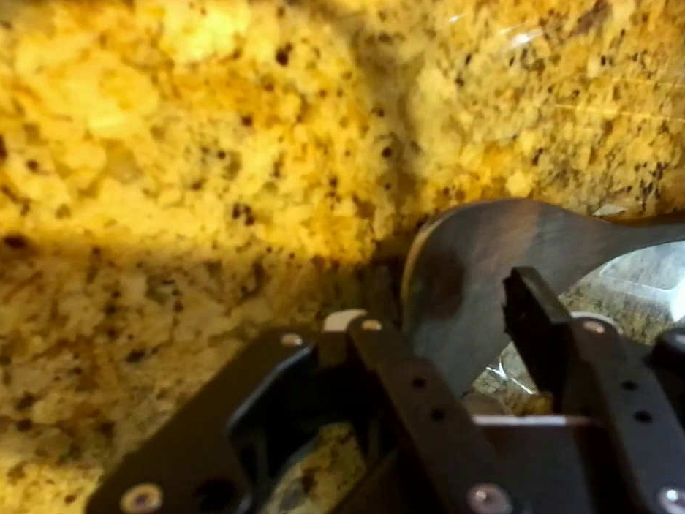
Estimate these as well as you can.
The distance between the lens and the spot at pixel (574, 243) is 206 mm.
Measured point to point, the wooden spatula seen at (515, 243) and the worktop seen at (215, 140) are 109 mm apart.
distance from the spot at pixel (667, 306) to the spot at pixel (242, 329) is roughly 261 mm
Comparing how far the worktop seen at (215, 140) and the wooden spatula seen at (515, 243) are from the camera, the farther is the wooden spatula.
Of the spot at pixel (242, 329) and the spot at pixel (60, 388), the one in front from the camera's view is the spot at pixel (60, 388).
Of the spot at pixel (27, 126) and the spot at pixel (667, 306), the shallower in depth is the spot at pixel (27, 126).
